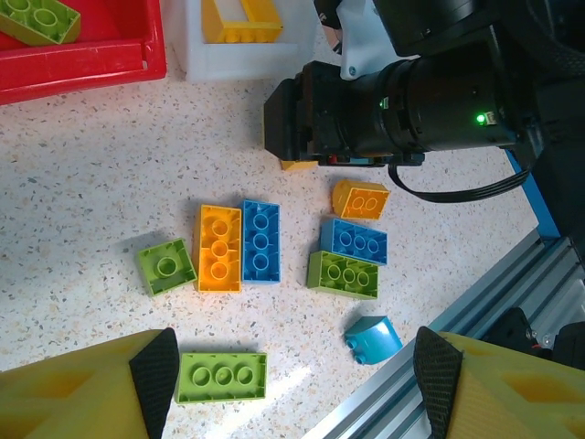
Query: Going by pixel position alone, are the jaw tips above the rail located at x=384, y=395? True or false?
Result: true
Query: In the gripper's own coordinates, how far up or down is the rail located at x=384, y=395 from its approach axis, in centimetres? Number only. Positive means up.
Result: -22.1
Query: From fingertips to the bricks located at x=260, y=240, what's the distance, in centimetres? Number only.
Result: 19.3
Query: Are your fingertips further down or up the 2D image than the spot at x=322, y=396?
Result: up
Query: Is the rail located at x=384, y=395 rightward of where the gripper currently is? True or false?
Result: true
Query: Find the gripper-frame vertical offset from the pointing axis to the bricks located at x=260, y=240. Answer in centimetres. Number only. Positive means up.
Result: -7.1
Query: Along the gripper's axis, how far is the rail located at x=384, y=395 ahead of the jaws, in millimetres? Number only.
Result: 151
